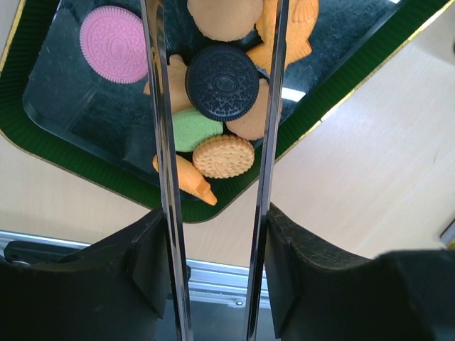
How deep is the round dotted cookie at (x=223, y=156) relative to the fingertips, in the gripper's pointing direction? 61 millimetres.
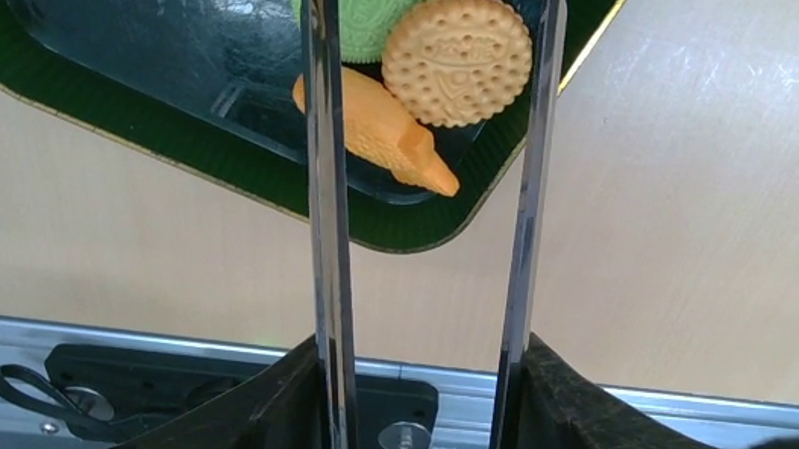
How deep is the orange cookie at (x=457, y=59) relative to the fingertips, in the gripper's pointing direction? 87 millimetres.
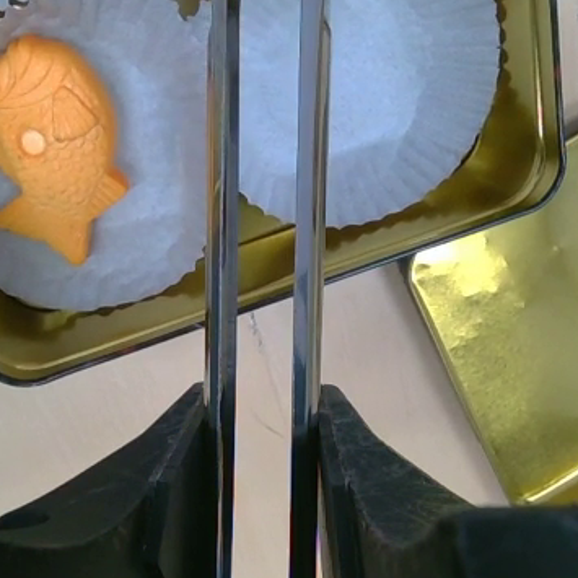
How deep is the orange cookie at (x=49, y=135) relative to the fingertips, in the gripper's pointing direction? 68 millimetres.
